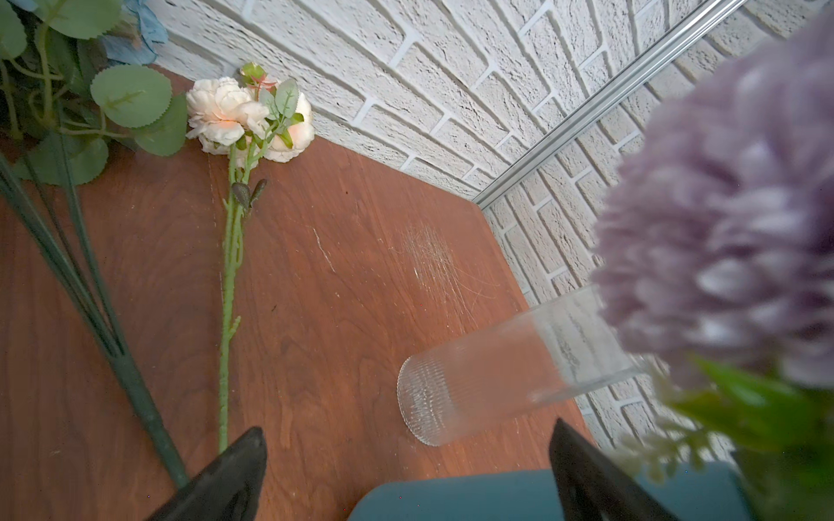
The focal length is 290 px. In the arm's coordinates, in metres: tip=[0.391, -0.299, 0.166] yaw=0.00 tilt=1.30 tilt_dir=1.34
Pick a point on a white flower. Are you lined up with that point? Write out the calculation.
White flower: pixel (224, 111)
Going straight down, the gripper lands at: (247, 500)
Offset right in the picture ≈ -0.125 m
Offset up in the picture ≈ 0.244 m
Picture right, in the arm's axes = (cos(yaw), sin(yaw)) = (cos(0.00), sin(0.00)) = (1.000, 0.000)
Picture up, in the arm's axes = (-sin(yaw), cos(yaw)) = (0.000, 1.000)
Move = offset right × picture right + offset up × picture up = -0.125 × (1.000, 0.000) + 0.244 × (0.000, 1.000) = (-0.125, 0.244) m
Goal = tip + move = (0.391, -0.299) + (-0.125, 0.244) = (0.266, -0.055) m
Distance to move = √((-0.125)² + 0.244²) = 0.274 m
Lined up (within 0.02 m)? 0.274 ≥ 0.02, so no
